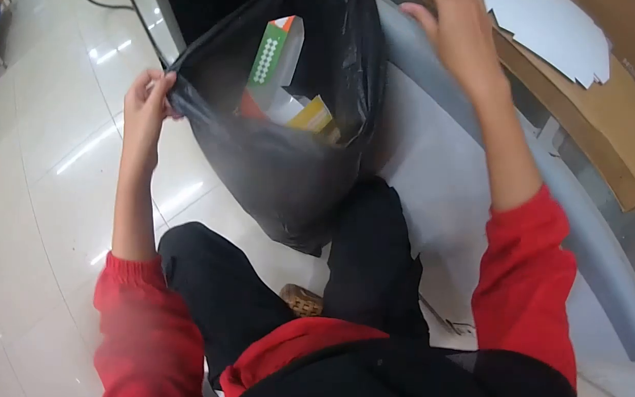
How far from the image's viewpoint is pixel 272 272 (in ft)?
3.394

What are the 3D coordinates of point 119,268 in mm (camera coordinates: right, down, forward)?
(-208, 81, 285)

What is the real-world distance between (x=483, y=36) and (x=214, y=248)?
59.3cm

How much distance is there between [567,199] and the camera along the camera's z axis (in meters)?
0.298

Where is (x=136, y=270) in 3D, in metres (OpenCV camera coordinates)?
(-0.193, 0.083, 0.297)

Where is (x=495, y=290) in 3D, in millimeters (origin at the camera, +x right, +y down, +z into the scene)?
(193, 105, 297)

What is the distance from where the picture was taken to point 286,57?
1.796ft

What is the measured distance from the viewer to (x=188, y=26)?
572 mm

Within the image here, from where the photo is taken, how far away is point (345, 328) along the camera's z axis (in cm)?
45.3

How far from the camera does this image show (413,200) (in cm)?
63.5

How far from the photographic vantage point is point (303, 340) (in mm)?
452

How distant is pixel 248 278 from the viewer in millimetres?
616

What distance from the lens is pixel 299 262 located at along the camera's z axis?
1100 millimetres

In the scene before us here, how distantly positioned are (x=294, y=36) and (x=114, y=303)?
508 millimetres
